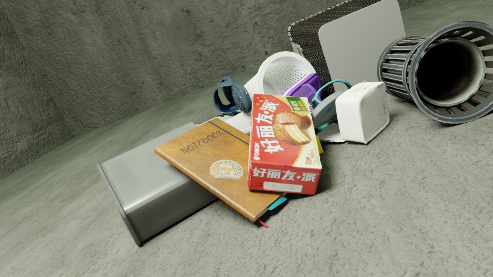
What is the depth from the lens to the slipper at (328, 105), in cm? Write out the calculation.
Opposite edges: (338, 79), (316, 128)
True size across the line of sight ≈ 12.3 cm
Size in the image = √((338 - 316)² + (128 - 79)²) = 54 px
Focal length ≈ 350 px
Distance from the camera = focal length × true size / size in the image = 350 × 12.3 / 54 = 79.7 cm
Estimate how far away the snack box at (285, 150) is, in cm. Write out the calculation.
Opposite edges: (284, 96), (284, 192)
True size across the line of sight ≈ 17.6 cm
Size in the image = 192 - 96 = 96 px
Distance from the camera = focal length × true size / size in the image = 350 × 17.6 / 96 = 64.2 cm
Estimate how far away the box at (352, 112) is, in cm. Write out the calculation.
Opposite edges: (322, 130), (383, 129)
True size across the line of sight ≈ 12.6 cm
Size in the image = √((383 - 322)² + (130 - 129)²) = 61 px
Distance from the camera = focal length × true size / size in the image = 350 × 12.6 / 61 = 72.3 cm
